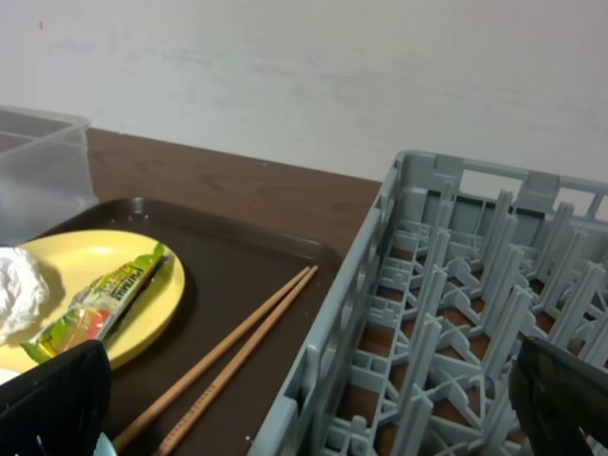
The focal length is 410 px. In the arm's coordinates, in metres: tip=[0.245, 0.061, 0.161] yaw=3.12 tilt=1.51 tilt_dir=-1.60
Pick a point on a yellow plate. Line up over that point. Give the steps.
Yellow plate: at (77, 255)
Going straight down, the gripper lands: below the image
Offset right in the image ≈ -0.216 m
Offset up in the image ≈ 0.269 m
Image right, in the arm's axes = (cos(yaw), sin(yaw)) = (cos(3.12), sin(3.12)) = (-1.000, 0.022)
Image up, in the arm's axes = (-sin(yaw), cos(yaw)) = (-0.022, -1.000)
Move = offset right · image right + offset up · image up = -0.216 · (-1.000, 0.022) + 0.269 · (-0.022, -1.000) = (0.210, -0.274) m
Goal = tip + move = (0.245, 0.061) + (0.210, -0.274) = (0.455, -0.213) m
Distance to move = √(0.210² + (-0.274)²) = 0.345 m
Lined up before moving (within 0.02 m)? 0.345 ≥ 0.02, so no
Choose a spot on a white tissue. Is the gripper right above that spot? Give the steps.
White tissue: at (8, 293)
Going straight down, the gripper lands: below the image
Offset right in the image ≈ -0.226 m
Offset up in the image ≈ 0.186 m
Image right, in the arm's axes = (cos(yaw), sin(yaw)) = (cos(3.12), sin(3.12)) = (-1.000, 0.022)
Image up, in the arm's axes = (-sin(yaw), cos(yaw)) = (-0.022, -1.000)
Move = offset right · image right + offset up · image up = -0.226 · (-1.000, 0.022) + 0.186 · (-0.022, -1.000) = (0.222, -0.191) m
Goal = tip + move = (0.245, 0.061) + (0.222, -0.191) = (0.467, -0.130) m
Distance to move = √(0.222² + (-0.191)²) = 0.293 m
Lined up (within 0.02 m)? 0.293 ≥ 0.02, so no
